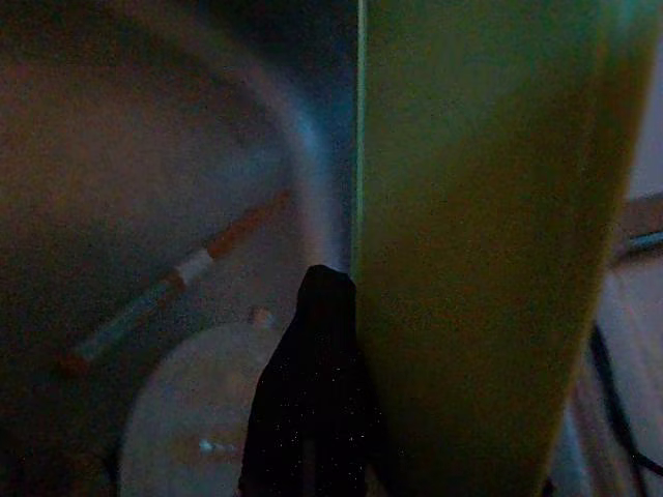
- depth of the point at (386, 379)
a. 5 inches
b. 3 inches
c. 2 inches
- b
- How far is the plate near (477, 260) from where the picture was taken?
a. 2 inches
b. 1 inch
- a
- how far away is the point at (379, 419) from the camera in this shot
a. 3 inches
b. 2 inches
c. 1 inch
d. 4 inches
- a
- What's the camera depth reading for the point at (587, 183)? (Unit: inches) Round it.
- 2 inches.
